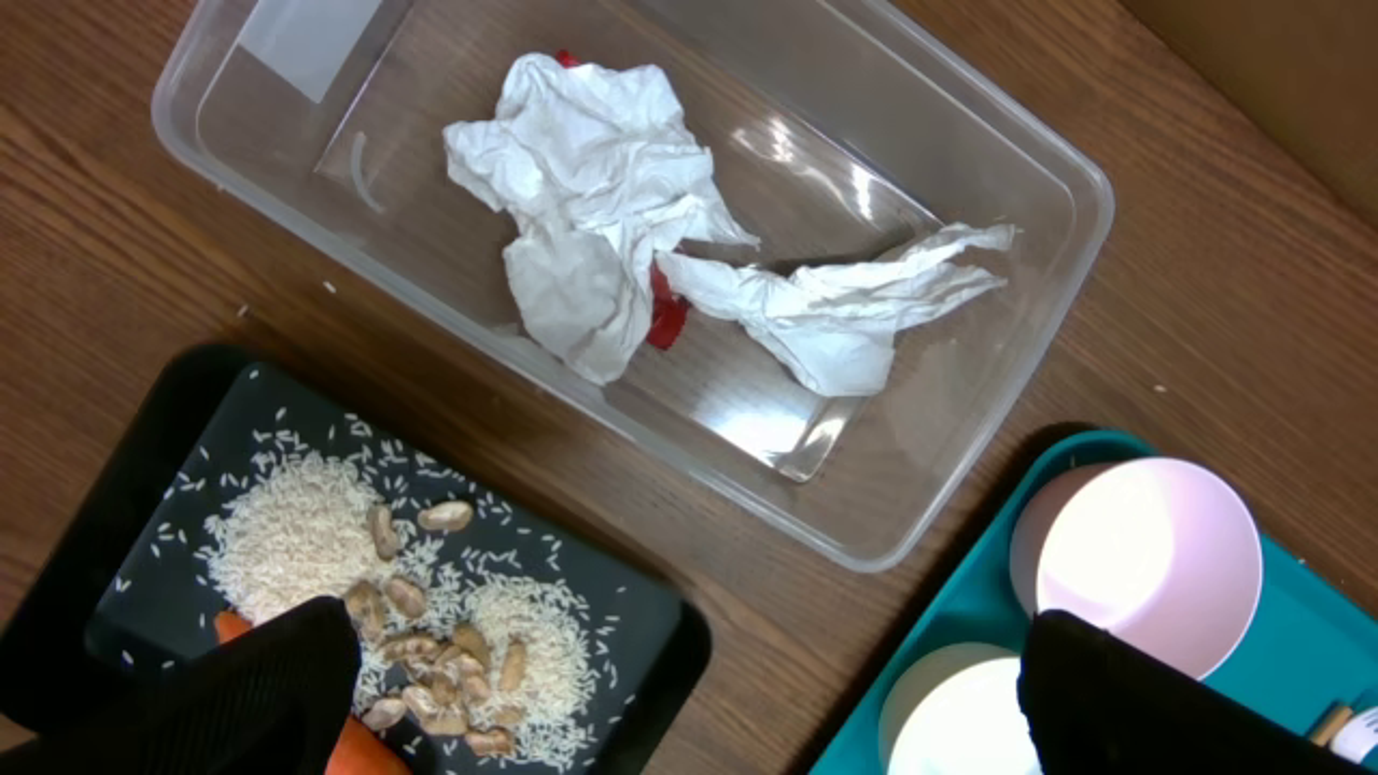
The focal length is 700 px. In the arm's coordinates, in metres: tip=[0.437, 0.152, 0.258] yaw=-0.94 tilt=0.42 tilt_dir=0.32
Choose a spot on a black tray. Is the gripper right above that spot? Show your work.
Black tray: at (108, 627)
Spot straight below the gripper: (619, 427)
Error right in the image ≈ -0.241 m
Error up in the image ≈ -0.096 m
Image right, in the arm's axes = (cos(yaw), sin(yaw)) = (cos(-0.94), sin(-0.94)) = (0.590, -0.808)
Image up, in the arm's axes = (-sin(yaw), cos(yaw)) = (0.808, 0.590)
Move = error right × image right + error up × image up = -0.241 × (0.590, -0.808) + (-0.096) × (0.808, 0.590) = (-0.220, 0.138) m
Goal = tip + move = (0.437, 0.152) + (-0.220, 0.138) = (0.217, 0.290) m
Distance to move = √((-0.220)² + 0.138²) = 0.260 m
Lined up (within 0.02 m)? 0.260 ≥ 0.02, so no
